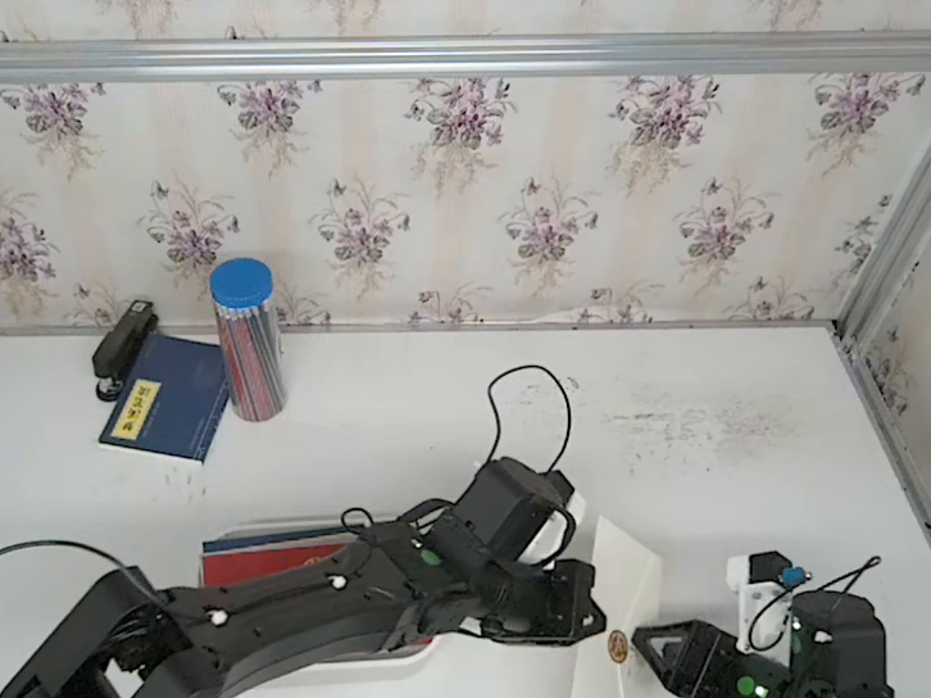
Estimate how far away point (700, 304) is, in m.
1.263
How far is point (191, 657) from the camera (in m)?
0.496
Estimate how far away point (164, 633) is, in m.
0.518
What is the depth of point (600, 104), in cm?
105.0
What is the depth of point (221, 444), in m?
1.116
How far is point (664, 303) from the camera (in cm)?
126.1
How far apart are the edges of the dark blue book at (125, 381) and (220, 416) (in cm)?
13.1
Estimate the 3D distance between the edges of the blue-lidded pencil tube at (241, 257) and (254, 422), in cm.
20.5
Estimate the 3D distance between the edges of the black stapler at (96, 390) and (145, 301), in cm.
14.3
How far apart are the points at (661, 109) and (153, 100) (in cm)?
56.6
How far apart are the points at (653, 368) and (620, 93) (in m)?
0.356
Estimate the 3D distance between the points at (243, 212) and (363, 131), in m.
0.185
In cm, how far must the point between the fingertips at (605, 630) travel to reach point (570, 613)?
11.0
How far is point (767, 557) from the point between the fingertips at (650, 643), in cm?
14.0
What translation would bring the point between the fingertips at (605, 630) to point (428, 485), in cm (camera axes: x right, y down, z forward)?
-16.8, -14.3, -19.9
